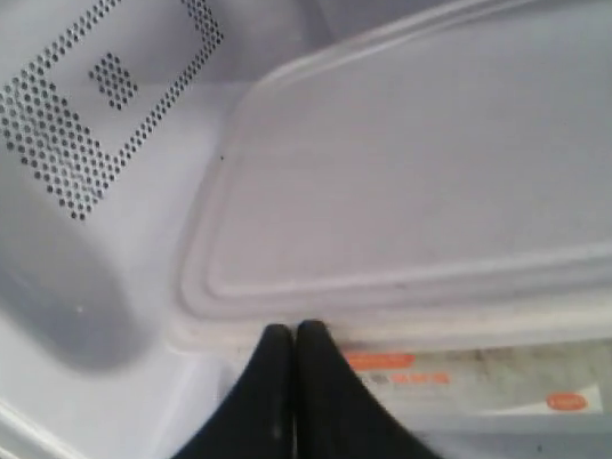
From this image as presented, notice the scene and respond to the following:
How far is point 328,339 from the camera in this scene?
10.8 cm

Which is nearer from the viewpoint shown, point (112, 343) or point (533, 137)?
point (533, 137)

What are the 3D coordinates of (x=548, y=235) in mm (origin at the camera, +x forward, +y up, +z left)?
(120, -1, -51)

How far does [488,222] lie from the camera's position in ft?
0.43

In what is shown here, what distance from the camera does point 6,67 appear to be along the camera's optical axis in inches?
7.71

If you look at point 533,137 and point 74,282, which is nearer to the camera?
point 533,137

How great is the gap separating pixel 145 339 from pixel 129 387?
20 millimetres

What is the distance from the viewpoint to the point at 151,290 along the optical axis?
0.779 ft

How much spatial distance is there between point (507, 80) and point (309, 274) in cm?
8.1

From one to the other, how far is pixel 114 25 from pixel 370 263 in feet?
0.57

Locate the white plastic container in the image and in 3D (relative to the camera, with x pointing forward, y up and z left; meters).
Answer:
(443,155), at (0.155, 0.020, -0.038)

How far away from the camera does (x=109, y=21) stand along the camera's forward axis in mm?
241

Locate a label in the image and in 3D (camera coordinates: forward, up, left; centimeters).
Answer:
[403,364], at (13.2, -3.1, -2.3)

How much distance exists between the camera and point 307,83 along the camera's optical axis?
0.744 ft

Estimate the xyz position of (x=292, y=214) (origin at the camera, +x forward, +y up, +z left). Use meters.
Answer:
(0.168, 0.005, 0.004)

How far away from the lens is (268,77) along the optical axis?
0.25 meters

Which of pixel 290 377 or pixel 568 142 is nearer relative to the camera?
pixel 290 377

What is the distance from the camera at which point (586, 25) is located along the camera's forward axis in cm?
16.5
